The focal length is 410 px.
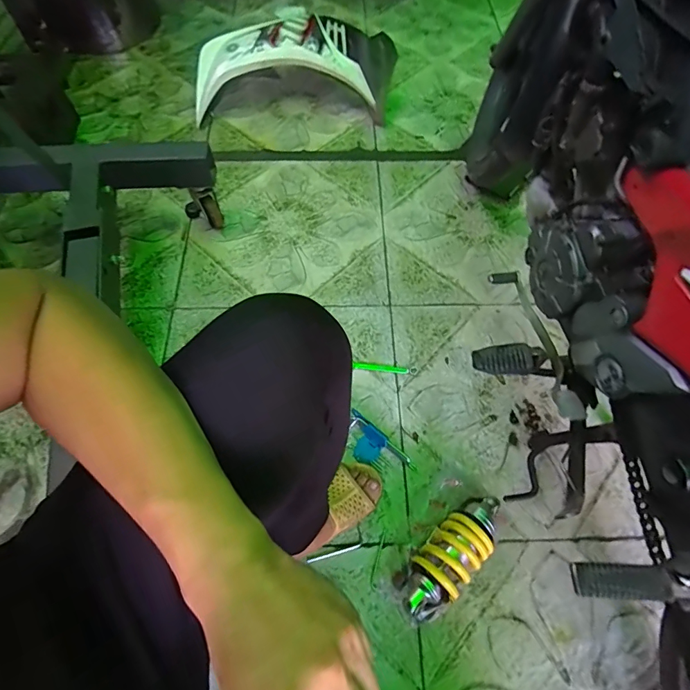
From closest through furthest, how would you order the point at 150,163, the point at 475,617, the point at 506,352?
the point at 506,352, the point at 475,617, the point at 150,163

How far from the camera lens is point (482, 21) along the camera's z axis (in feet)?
5.038

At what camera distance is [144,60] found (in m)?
1.407

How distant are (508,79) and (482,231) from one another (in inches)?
13.23

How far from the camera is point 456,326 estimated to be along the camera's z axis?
37.29 inches

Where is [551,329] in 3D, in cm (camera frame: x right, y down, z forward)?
(46.9, -3.6, 93.5)

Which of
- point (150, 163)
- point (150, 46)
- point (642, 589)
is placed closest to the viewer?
point (642, 589)

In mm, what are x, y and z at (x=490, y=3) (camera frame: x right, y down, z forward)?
(571, -1344, 1606)

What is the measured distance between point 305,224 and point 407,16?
3.444 ft

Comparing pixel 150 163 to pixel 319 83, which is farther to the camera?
pixel 319 83

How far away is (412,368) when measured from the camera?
0.894m

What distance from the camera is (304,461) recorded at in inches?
14.60

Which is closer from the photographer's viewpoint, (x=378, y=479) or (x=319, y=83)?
(x=378, y=479)

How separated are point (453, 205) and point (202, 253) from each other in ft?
2.200

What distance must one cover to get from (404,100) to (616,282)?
105.1 centimetres

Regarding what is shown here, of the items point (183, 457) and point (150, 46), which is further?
point (150, 46)

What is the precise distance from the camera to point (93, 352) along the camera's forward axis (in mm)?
307

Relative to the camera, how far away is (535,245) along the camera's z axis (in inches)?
25.72

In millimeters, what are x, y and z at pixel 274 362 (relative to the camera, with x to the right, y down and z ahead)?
(-59, 15, 349)

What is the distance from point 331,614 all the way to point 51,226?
4.063 ft

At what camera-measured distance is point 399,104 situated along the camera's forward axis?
1.309 metres

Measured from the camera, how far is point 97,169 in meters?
0.953

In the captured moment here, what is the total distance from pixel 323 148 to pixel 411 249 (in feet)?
1.441
